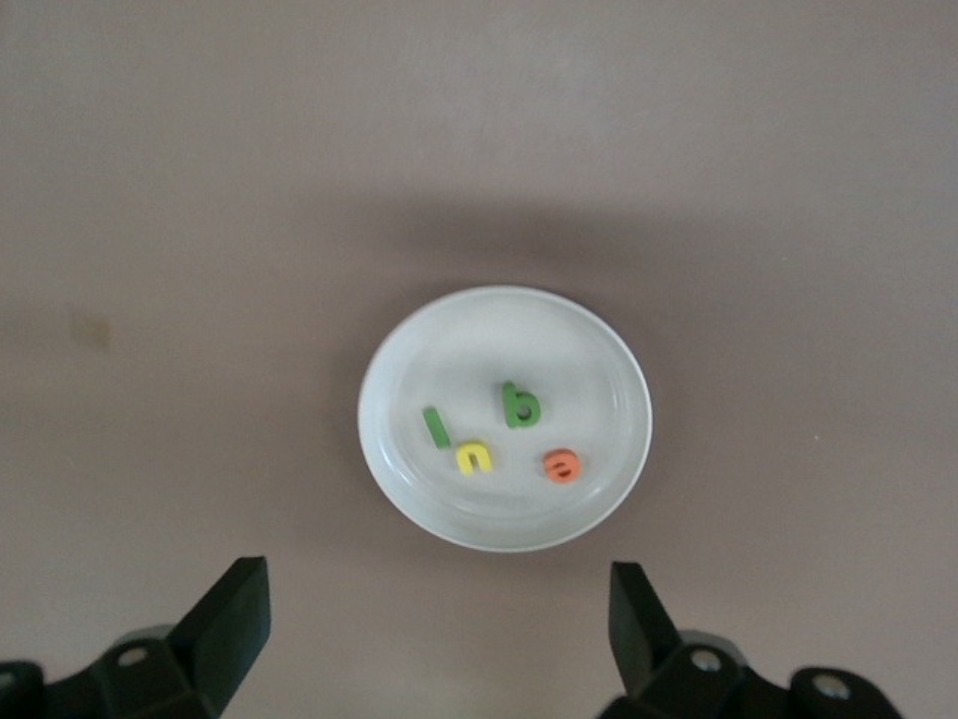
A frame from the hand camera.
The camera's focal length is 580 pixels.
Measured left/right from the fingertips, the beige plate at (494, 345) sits 21 mm to the right.
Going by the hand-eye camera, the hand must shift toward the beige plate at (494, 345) up.
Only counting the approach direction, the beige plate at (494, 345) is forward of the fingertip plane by 237 mm.
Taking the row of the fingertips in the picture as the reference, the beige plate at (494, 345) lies above it.
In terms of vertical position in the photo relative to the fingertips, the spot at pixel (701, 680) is further down.
